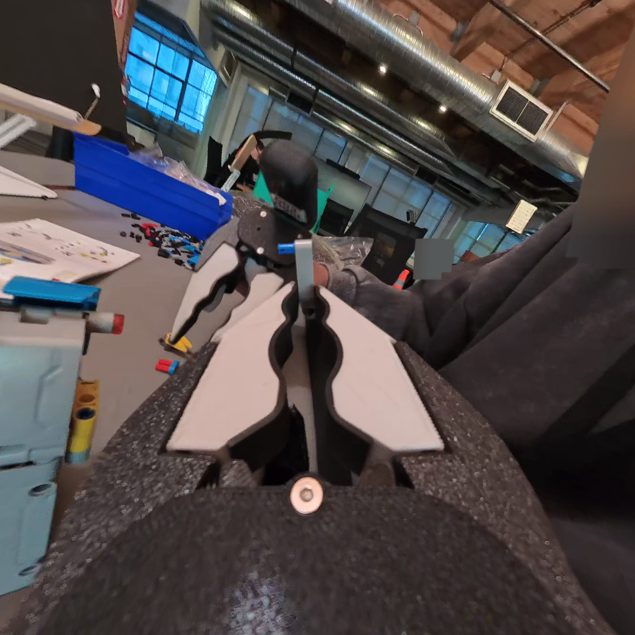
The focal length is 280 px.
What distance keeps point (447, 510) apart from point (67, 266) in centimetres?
38.1

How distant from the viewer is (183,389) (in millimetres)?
77

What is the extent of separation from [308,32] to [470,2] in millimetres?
2429

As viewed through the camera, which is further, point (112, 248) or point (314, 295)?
point (112, 248)

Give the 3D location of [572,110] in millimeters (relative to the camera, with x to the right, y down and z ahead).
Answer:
(3153, -2576, 3533)

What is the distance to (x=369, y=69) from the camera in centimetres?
441.8

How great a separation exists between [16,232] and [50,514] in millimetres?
374

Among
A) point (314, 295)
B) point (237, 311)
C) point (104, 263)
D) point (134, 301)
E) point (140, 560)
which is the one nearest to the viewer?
point (140, 560)

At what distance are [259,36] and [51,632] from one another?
645.3 cm

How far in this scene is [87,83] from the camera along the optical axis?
442 millimetres

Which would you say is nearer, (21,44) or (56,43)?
(21,44)

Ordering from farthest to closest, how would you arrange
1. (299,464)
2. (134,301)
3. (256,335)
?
(134,301), (299,464), (256,335)

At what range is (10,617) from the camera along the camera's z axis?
4.07 inches

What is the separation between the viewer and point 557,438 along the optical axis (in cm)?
20.2

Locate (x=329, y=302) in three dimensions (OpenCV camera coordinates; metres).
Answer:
(0.004, -0.006, 0.118)

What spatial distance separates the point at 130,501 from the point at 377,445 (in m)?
0.052

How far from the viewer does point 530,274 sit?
29.7 cm

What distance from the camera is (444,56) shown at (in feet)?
9.838

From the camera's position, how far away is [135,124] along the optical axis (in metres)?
4.265

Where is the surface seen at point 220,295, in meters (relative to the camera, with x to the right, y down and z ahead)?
(-0.102, -0.023, 0.289)

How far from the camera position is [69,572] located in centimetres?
4.5

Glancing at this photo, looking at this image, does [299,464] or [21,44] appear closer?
[299,464]

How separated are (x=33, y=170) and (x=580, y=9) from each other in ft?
13.912
